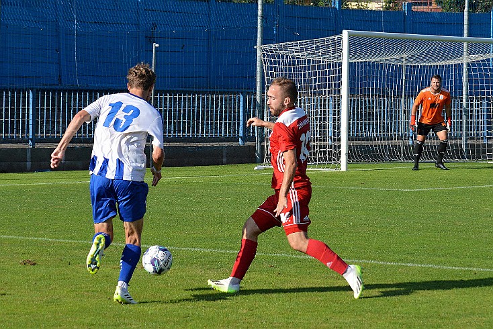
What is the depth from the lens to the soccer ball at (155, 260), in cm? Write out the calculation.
Opposite edges: (141, 260), (172, 260)
Actual size parallel to the image plane: about 23.4 cm
Apparent size = 172 - 141 = 31 px
Focal length: about 1780 px
Depth = focal length * actual size / apparent size = 1780 * 23.4 / 31 = 1343.6 cm
